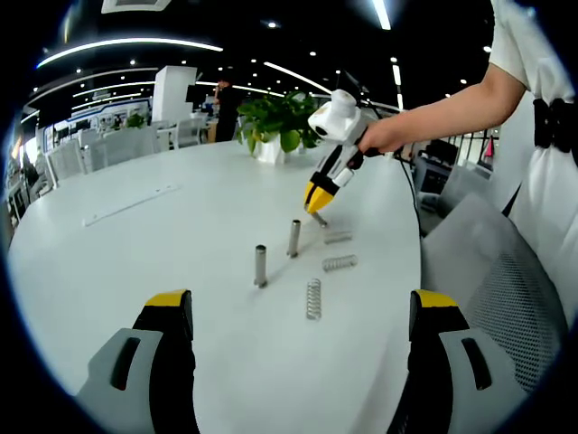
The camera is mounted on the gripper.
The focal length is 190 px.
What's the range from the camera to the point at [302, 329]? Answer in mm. I'd say 173 millimetres.
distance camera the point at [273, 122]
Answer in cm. Roughly 63.0 centimetres.
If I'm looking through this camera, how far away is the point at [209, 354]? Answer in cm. It's about 12.8 centimetres away.
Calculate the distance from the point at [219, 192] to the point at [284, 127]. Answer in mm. Roughly 351 millimetres.
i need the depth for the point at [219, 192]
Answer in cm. The point at [219, 192] sits about 44.8 centimetres away.
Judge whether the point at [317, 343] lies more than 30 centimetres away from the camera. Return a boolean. false
